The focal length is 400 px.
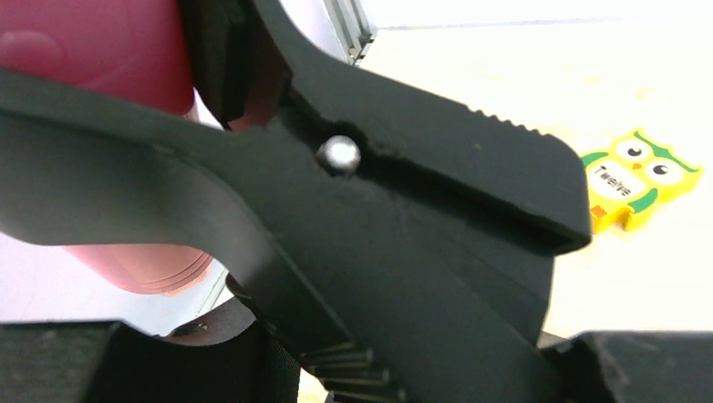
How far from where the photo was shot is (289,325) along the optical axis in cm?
5.6

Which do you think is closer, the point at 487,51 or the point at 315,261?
the point at 315,261

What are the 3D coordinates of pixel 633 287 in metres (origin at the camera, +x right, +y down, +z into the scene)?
(0.158, 0.049, 0.222)

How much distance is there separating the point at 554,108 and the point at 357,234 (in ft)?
1.03

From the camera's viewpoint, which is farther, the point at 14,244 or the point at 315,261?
the point at 14,244

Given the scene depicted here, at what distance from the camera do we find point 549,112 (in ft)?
1.03

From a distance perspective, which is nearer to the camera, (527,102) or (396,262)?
(396,262)

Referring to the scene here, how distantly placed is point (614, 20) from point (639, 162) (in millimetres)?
183

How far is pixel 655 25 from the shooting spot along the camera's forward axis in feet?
1.08

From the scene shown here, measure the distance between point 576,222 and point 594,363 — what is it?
3.4 centimetres

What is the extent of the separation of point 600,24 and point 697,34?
0.231 ft

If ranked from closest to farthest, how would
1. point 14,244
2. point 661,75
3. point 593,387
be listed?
point 593,387, point 14,244, point 661,75

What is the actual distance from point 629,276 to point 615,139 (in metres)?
0.09

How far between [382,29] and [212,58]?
44.5cm

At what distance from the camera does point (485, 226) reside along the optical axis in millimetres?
61

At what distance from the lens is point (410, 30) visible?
449 mm

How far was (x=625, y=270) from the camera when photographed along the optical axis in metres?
0.23

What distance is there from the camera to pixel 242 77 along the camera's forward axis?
0.07 m

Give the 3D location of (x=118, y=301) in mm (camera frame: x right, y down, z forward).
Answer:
(-179, 75, 293)

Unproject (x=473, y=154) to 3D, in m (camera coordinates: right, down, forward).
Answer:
(0.018, -0.007, 0.062)

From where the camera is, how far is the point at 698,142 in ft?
0.85

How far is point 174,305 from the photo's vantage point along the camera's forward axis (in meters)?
0.33

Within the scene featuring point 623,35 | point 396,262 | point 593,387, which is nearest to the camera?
point 593,387
